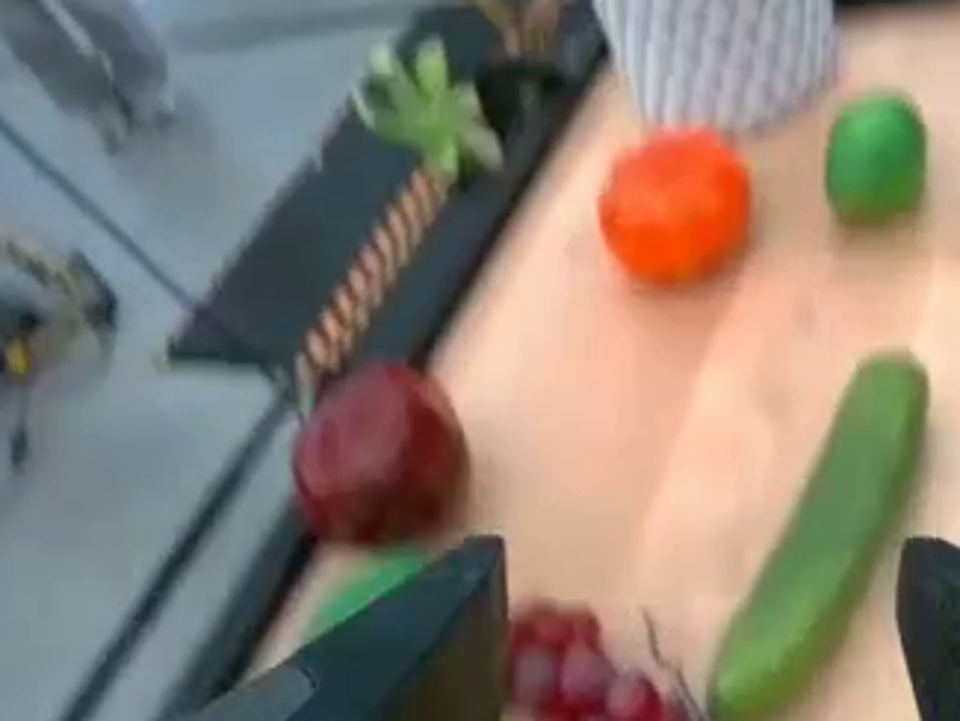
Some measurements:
Prompt: Where would you grab the lime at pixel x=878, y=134, its left or right side, to pull it in toward the middle of the image?
Response: Left.

Prompt: Measuring x from the photo's centre, increasing to the left, is the lime's horizontal error negative or positive?
Response: Negative.

Prompt: If a banner gradually covered the image from the top down, which of the dark maroon apple or the lime would be hidden first?
Response: The lime.

Prompt: Quick one: tapping the dark maroon apple to move it nearer the cucumber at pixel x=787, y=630. left or right side, as seen in the image?
Response: Left.

Prompt: A horizontal line sweeps down the photo from the top edge. Which of the cucumber or the dark maroon apple does it touch first?
Response: The dark maroon apple.

Prompt: After a left-right flip of the image, is the cucumber to the left or right of the dark maroon apple?
Response: Left.

